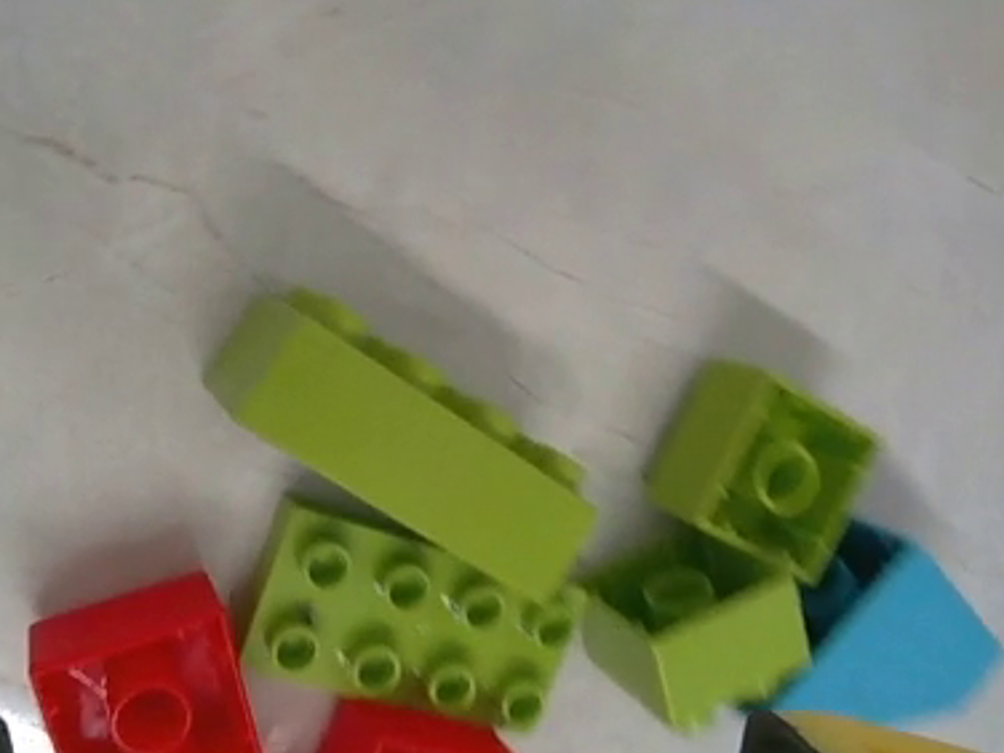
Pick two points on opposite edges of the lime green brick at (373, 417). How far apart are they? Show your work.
True size ≈ 6.8 cm
Endpoints: (238, 328), (576, 552)
Apparent size = sqrt((576 - 238)^2 + (552 - 328)^2) = 405 px
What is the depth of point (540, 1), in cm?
19.0
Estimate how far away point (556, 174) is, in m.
0.197
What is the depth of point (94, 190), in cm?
17.2
